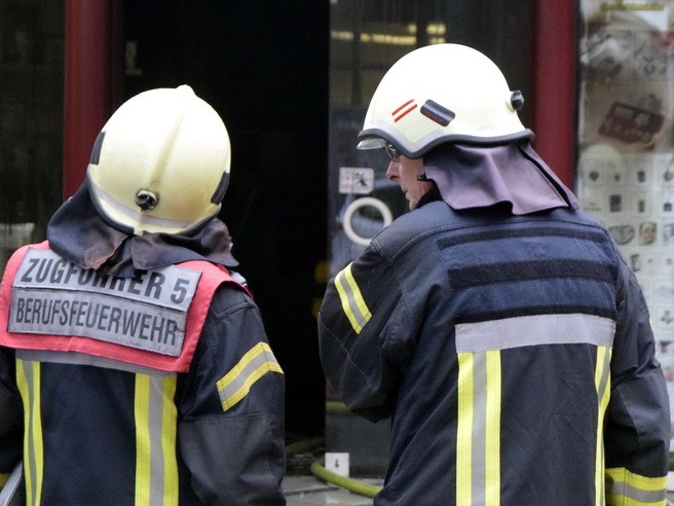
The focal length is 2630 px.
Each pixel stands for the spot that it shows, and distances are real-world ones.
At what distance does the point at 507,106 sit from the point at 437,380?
0.70m

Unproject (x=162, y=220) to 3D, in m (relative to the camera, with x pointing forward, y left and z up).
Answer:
(5.69, 0.38, 0.07)

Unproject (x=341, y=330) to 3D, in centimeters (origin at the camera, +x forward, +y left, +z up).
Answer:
(527, -1, -16)

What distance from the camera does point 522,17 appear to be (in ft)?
46.1

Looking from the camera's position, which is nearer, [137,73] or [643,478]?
[643,478]

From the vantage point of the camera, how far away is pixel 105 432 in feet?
17.6

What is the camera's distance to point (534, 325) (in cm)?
513

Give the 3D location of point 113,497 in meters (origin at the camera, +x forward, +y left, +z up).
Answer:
(5.37, 0.46, -0.50)

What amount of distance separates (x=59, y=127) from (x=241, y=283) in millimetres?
8871

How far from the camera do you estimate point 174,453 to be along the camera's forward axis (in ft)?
17.7

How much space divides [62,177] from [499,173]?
925 centimetres

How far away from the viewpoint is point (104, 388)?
5411mm

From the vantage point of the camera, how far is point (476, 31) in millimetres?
14137

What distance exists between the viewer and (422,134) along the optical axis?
212 inches

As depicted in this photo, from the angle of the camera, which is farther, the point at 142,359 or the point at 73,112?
the point at 73,112

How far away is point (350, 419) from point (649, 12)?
108 inches

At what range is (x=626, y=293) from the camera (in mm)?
5410

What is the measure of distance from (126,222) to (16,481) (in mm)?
603

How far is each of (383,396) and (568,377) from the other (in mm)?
382

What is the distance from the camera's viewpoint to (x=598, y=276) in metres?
5.28

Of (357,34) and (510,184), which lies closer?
(510,184)
